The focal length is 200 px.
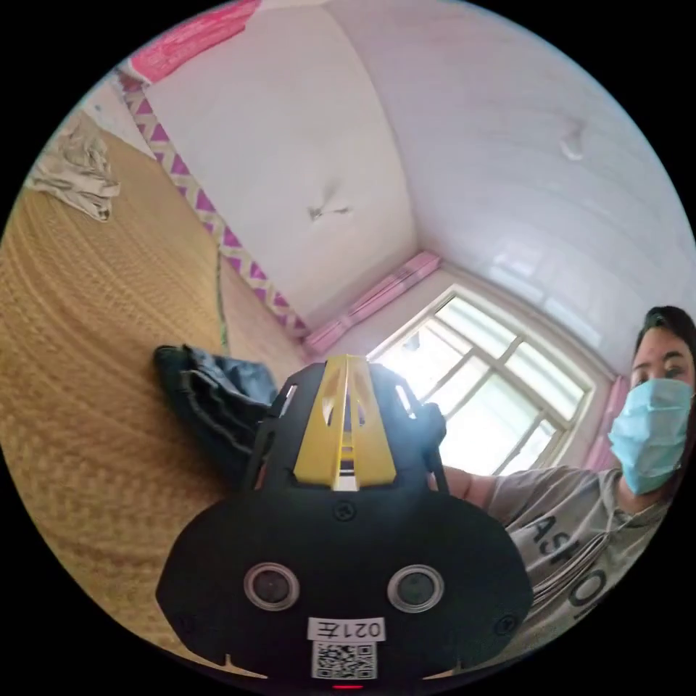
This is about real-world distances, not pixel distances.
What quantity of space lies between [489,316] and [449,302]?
2.020 feet

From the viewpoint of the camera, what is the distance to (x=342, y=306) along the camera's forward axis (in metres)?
3.013

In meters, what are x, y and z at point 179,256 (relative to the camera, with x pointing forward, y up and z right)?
(0.621, 0.418, -0.732)

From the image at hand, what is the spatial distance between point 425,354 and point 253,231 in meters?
2.485

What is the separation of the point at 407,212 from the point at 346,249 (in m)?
1.197

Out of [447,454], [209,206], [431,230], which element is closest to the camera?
[209,206]

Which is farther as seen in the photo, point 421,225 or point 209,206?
point 421,225

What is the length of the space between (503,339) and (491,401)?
33.43 inches

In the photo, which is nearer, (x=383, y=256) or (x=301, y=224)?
(x=301, y=224)

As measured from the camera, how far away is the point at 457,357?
2.367 metres

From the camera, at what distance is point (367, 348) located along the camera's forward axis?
8.637 feet

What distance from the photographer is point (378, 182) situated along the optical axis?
2062 mm

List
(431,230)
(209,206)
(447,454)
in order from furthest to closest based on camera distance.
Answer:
(431,230)
(447,454)
(209,206)

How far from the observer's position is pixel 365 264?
9.053 ft

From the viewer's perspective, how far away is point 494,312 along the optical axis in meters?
2.285

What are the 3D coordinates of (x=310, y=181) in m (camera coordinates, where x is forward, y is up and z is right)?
(1.696, 1.851, -0.439)

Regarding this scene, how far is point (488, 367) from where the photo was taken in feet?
7.082

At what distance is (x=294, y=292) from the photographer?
2468 millimetres

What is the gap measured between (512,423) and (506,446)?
274 millimetres

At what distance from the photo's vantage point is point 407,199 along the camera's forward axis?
2419 millimetres

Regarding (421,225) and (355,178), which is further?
(421,225)

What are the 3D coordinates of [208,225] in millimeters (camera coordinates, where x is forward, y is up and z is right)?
(1423, 1235, -1365)

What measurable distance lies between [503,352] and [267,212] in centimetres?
315.2
